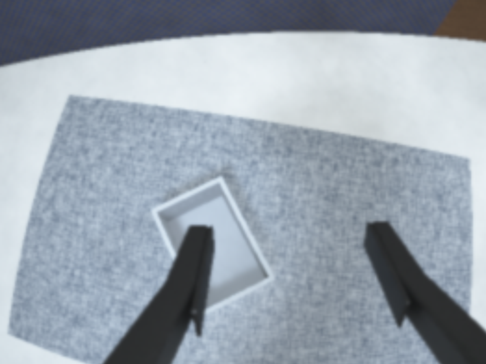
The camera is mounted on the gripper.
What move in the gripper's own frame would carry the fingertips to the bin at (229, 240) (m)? Left: 0.046 metres; down: 0.167 metres; forward: 0.241 metres
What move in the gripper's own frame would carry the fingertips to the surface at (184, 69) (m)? Left: 0.115 metres; up: 0.007 metres; forward: 0.399 metres
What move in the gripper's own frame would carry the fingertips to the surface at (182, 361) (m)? Left: 0.100 metres; down: 0.272 metres; forward: 0.146 metres
